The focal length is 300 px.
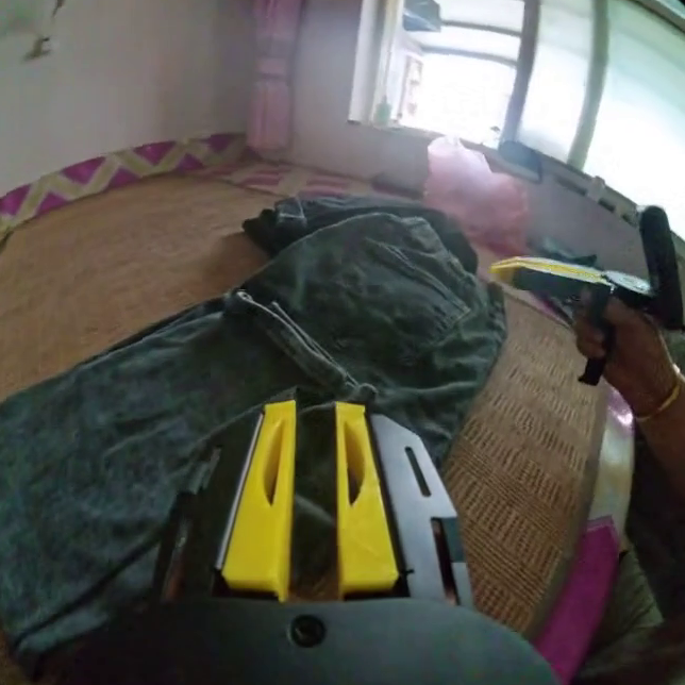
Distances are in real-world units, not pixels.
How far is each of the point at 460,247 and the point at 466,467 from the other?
51.4 centimetres

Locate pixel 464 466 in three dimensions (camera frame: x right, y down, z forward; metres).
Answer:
(0.129, 0.123, 0.281)

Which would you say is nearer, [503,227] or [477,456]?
[477,456]

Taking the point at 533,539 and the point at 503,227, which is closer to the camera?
the point at 533,539

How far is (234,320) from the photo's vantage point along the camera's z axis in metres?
0.371

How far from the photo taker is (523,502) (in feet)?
0.836

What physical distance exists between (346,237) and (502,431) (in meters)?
0.351

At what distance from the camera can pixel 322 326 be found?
381mm

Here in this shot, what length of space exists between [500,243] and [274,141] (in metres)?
1.555

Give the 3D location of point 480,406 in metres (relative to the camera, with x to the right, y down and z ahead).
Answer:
(0.172, 0.074, 0.347)

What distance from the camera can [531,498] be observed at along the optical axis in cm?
25.9

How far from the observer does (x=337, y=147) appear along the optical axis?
1.580 m

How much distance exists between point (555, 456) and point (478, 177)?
0.963 meters

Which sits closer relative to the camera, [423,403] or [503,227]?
[423,403]

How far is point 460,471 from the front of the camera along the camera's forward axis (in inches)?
10.81

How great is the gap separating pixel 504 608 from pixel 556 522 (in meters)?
0.118

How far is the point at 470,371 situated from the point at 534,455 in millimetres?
131

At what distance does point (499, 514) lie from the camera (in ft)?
0.795

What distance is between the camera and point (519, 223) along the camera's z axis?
3.235 ft

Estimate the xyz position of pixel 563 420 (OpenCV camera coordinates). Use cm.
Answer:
(31.5, 9.5, 35.2)

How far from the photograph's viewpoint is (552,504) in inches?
9.99
